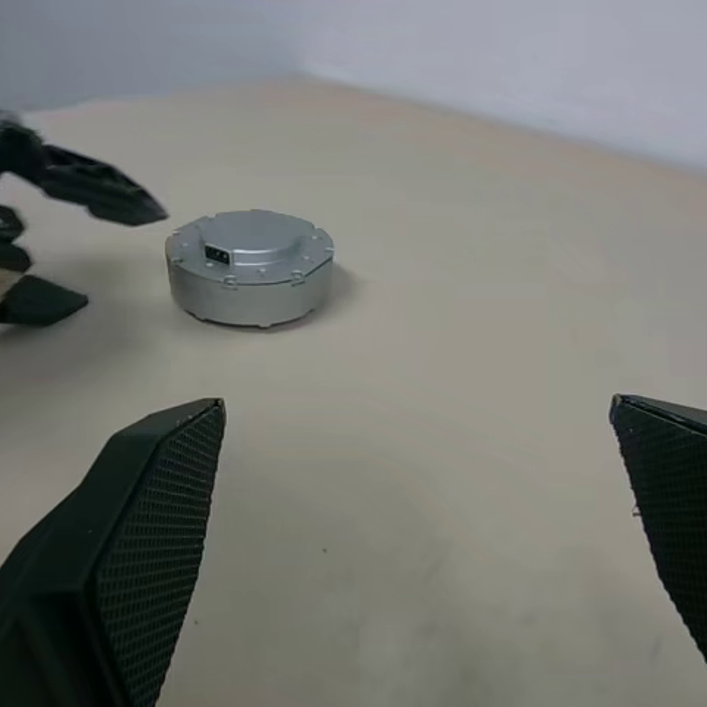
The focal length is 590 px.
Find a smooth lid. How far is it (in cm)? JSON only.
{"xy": [249, 234], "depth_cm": 31.8}
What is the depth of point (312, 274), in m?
0.310
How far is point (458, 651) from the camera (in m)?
0.174
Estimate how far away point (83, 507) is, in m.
0.065
